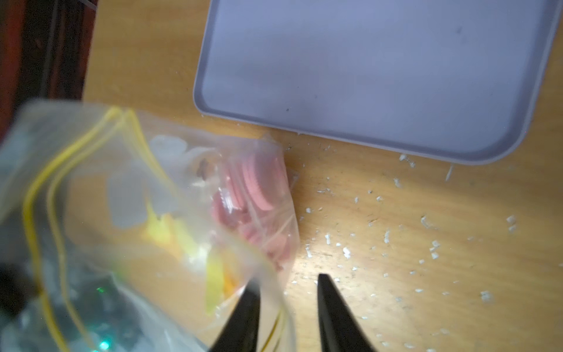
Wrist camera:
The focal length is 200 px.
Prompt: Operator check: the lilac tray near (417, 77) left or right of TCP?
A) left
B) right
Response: B)

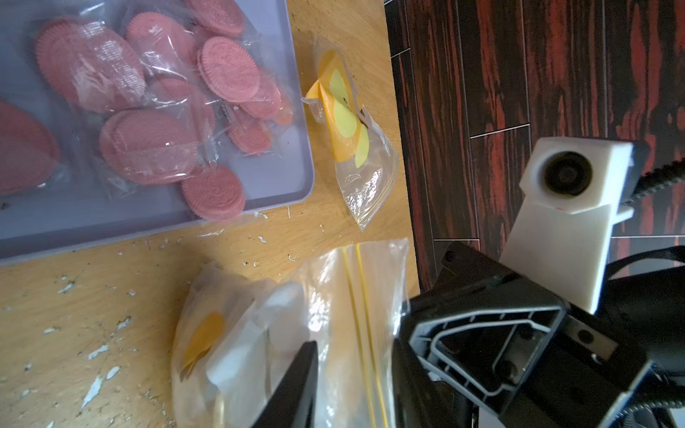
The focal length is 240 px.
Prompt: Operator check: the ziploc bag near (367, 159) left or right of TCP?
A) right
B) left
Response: A)

